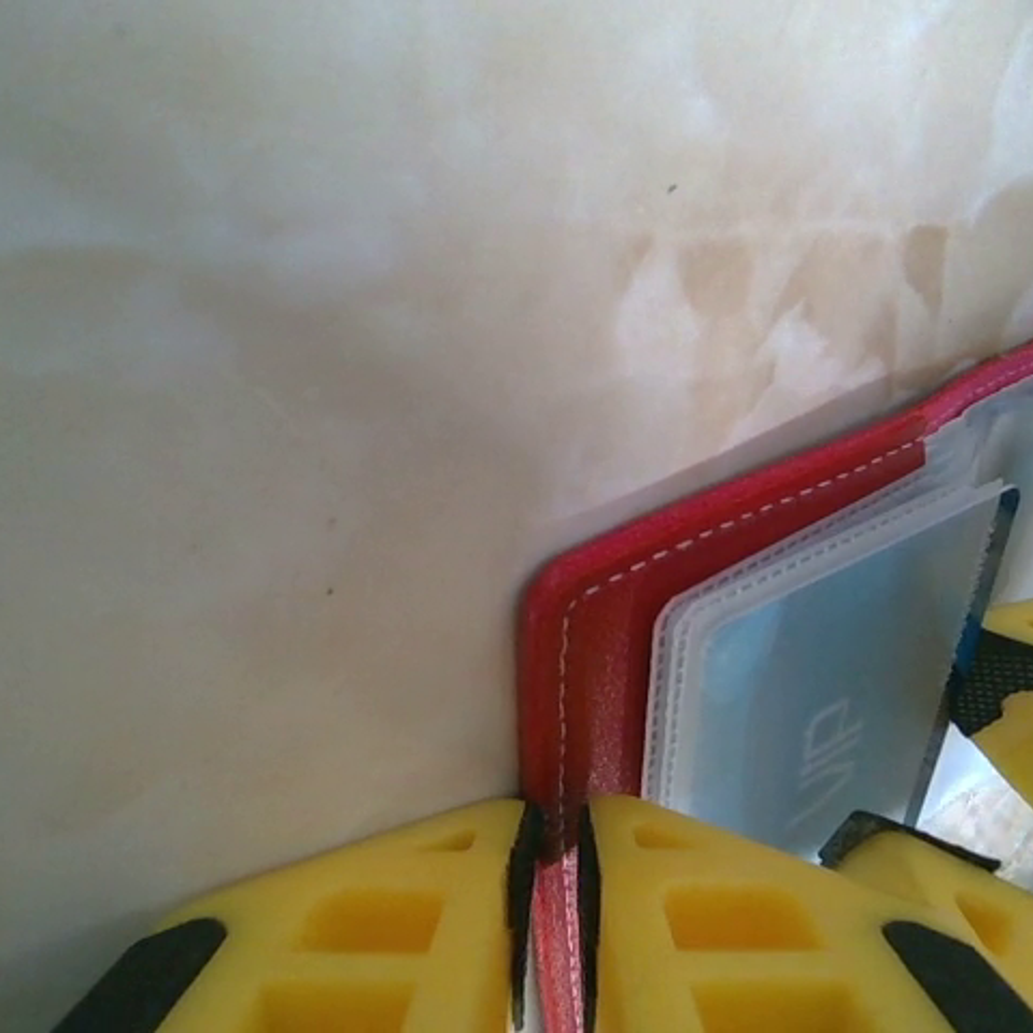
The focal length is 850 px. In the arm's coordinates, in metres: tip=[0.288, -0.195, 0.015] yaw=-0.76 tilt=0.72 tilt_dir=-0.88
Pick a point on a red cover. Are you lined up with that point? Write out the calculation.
Red cover: at (588, 614)
Spot straight below the gripper: (554, 832)
Error right in the image ≈ 0.003 m
Error up in the image ≈ 0.029 m
Image right, in the arm's axes = (cos(yaw), sin(yaw)) = (cos(-0.76), sin(-0.76)) = (0.725, -0.689)
Image up, in the arm's axes = (-sin(yaw), cos(yaw)) = (0.689, 0.725)
Move = error right * image right + error up * image up = 0.003 * (0.725, -0.689) + 0.029 * (0.689, 0.725) = (0.022, 0.019) m
Target = tip + move = (0.288, -0.195) + (0.022, 0.019) = (0.310, -0.176) m
Distance to move = sqrt(0.022^2 + 0.019^2) = 0.029 m
Lined up (within 0.02 m)? 0.029 >= 0.02, so no
